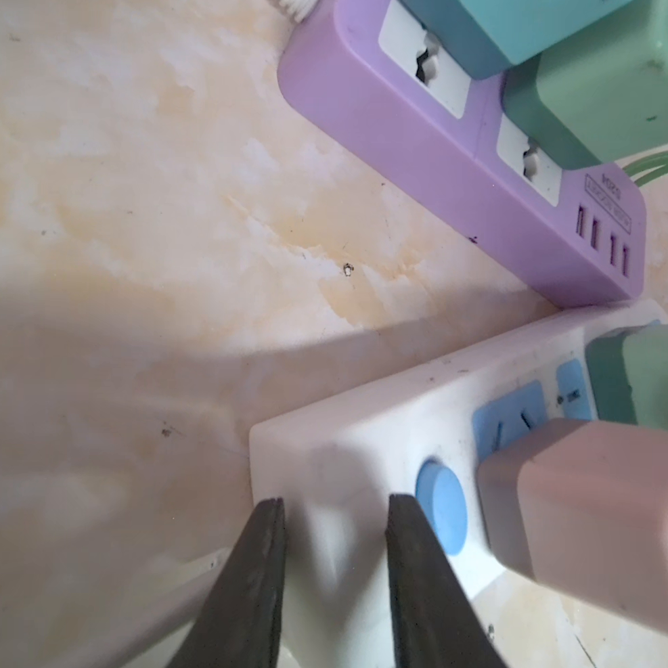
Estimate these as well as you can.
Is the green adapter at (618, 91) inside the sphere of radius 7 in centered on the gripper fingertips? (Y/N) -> Y
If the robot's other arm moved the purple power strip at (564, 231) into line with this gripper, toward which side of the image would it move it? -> left
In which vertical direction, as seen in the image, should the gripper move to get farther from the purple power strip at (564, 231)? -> down
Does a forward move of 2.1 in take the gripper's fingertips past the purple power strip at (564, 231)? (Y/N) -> N
